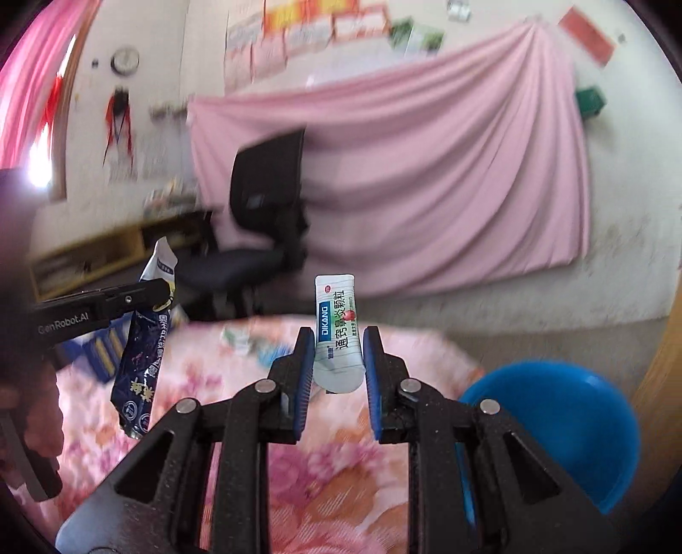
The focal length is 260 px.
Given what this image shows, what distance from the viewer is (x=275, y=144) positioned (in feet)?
3.208

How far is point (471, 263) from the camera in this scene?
94.3 centimetres

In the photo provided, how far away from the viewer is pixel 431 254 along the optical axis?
0.984 m

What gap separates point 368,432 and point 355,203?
93.6 centimetres

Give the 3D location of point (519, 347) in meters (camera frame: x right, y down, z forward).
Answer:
(0.809, 0.337, 0.912)

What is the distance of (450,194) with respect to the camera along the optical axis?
2.982 ft

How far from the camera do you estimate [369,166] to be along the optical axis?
976mm

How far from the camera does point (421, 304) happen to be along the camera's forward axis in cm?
113.7

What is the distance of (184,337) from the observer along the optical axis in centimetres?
37.5

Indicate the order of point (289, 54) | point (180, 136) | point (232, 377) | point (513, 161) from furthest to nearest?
point (180, 136)
point (289, 54)
point (513, 161)
point (232, 377)

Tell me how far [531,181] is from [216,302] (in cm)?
182.6

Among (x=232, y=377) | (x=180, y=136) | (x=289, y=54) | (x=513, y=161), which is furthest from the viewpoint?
(x=180, y=136)

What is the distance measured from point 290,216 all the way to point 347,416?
673 millimetres

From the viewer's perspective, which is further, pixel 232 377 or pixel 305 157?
pixel 305 157

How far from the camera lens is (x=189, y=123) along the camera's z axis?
1.077 meters

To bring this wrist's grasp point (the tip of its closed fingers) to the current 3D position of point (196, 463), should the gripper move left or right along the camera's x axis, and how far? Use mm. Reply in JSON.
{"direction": "left", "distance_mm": 38}

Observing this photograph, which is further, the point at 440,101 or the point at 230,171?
the point at 230,171

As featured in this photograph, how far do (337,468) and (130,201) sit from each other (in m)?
1.483

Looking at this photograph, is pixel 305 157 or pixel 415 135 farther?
pixel 305 157

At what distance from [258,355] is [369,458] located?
226 millimetres

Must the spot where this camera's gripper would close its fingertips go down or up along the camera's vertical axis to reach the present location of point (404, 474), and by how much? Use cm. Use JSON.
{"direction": "down", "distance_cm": 11.8}

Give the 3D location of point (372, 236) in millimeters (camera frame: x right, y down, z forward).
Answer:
(146, -140, 1050)

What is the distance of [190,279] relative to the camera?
0.759m

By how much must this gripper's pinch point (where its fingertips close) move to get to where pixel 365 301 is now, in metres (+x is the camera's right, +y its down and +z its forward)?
(0.136, 0.103, 1.093)

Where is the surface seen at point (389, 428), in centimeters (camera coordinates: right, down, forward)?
(1.5, 4.4, 6.3)

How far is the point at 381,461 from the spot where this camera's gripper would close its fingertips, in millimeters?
122

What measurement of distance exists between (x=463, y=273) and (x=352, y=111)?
2.597ft
